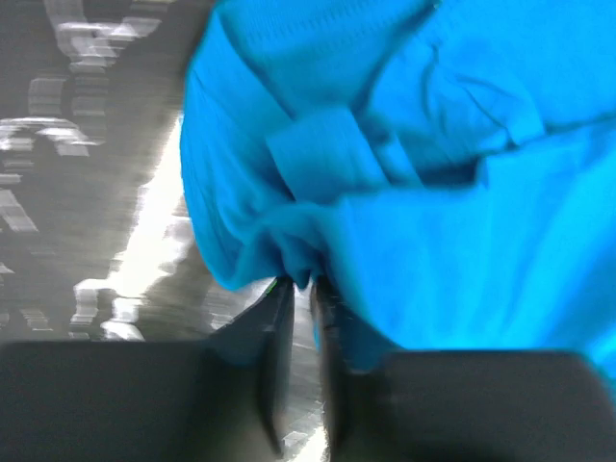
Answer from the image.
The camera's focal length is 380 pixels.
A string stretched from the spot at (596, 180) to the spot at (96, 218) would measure 19.5 cm.
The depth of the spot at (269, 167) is 13.5 cm.
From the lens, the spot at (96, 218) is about 14.1 cm away.
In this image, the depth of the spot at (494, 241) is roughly 15.1 cm.
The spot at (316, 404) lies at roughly 19.0 cm from the camera.
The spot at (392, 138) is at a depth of 13.5 cm.
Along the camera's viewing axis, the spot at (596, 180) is 14.6 cm out.
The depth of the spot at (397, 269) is 14.6 cm.
